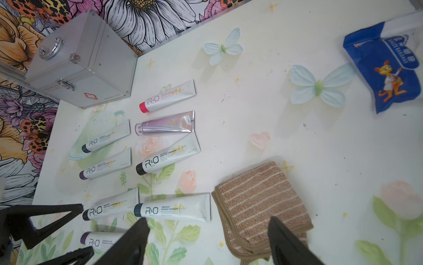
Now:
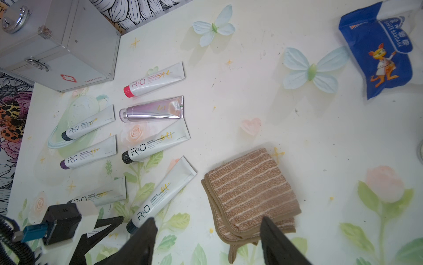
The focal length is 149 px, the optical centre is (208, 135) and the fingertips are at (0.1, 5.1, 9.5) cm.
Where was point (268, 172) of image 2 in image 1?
[278, 185]
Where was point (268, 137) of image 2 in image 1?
[277, 150]
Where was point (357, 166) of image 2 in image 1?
[370, 181]
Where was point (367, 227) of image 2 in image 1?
[385, 245]
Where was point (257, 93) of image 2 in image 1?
[265, 107]
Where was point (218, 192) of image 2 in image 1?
[228, 204]
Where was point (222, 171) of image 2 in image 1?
[232, 184]
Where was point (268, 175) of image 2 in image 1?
[278, 188]
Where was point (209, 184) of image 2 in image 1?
[220, 196]
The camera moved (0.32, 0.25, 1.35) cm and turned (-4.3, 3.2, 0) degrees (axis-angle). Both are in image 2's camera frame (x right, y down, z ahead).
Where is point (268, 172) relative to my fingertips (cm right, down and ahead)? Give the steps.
Match in image 1: (278, 185)
Lens distortion: small
Corrected for the turn = (278, 185) rotated by (4.3, -3.2, 0) degrees = (267, 172)
Parallax in x = 267 - 268 = -1 px, too small to triangulate
Depth ≈ 23.7 cm
Right of the camera ≈ 9.6 cm
Down from the camera ≈ 5.4 cm
From the fingertips = (right, down, depth) - fingertips = (9.6, 5.4, 23.7) - (0.1, 5.1, 9.5) = (9.5, 0.3, 14.2) cm
Between the fingers? no
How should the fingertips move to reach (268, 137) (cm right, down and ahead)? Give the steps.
Match in image 1: (277, 150)
Lens distortion: small
Corrected for the turn = (277, 150) rotated by (4.3, -3.2, 0) degrees = (267, 139)
Parallax in y = 139 - 137 = 2 px, too small to triangulate
Depth ≈ 27.0 cm
Right of the camera ≈ 10.9 cm
Down from the camera ≈ 0.2 cm
From the fingertips = (right, down, depth) - fingertips = (10.9, 0.2, 27.0) - (0.1, 5.1, 9.5) = (10.8, -4.9, 17.5) cm
Between the fingers? no
